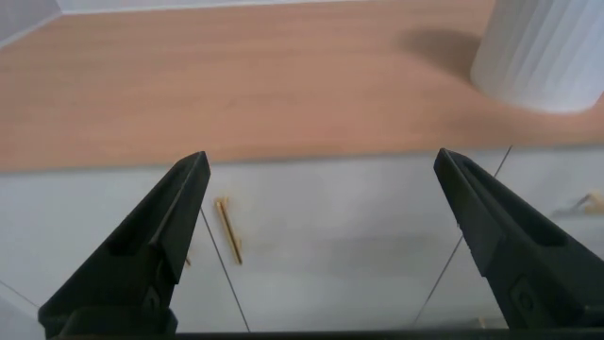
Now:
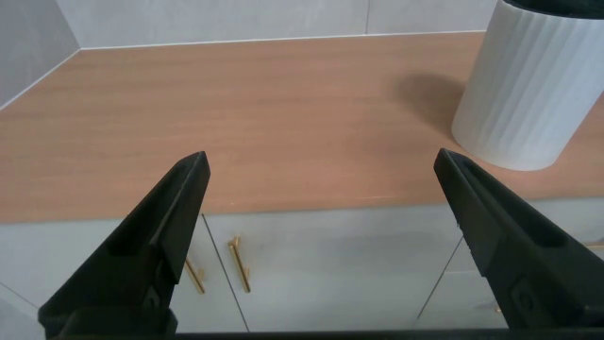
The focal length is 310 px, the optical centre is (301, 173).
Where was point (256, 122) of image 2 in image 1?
[249, 72]
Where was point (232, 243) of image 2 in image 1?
[220, 200]
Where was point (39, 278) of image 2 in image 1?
[3, 246]
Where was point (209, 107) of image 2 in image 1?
[198, 60]
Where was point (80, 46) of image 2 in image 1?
[61, 9]
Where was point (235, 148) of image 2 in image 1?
[224, 95]
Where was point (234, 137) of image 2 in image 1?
[223, 86]
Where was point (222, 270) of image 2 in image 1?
[210, 238]
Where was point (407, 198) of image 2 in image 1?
[423, 141]
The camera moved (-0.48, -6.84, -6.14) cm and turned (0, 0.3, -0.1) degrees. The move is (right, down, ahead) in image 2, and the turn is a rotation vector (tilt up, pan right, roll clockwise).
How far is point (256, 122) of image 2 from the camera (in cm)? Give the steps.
Same point in image 1: (249, 72)
Lens distortion: small
Corrected for the turn = (249, 72) rotated by (0, -0.3, 0.1) degrees = (248, 72)
Parallax in y = 72 - 122 = -50 px
Pixels from centre = 72 - 173 = -101 px
Depth = (focal length · move down - pixels from centre · move ahead) / parallax = (310 · (-6.84) - (-101) · (-6.14)) / (-50) = (-2120.4 - 620.14) / (-50) = -2740.54 / (-50) = 54.8 cm
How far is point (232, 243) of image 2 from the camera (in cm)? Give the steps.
Same point in image 1: (220, 200)
Lens distortion: small
Corrected for the turn = (220, 200) rotated by (0, -0.3, 0.1) degrees = (218, 200)
Parallax in y = 200 - 243 = -43 px
Pixels from centre = 200 - 173 = 27 px
Depth = (focal length · move down - pixels from centre · move ahead) / parallax = (310 · (-6.84) - 27 · (-6.14)) / (-43) = (-2120.4 - (-165.78)) / (-43) = -1954.62 / (-43) = 45.5 cm
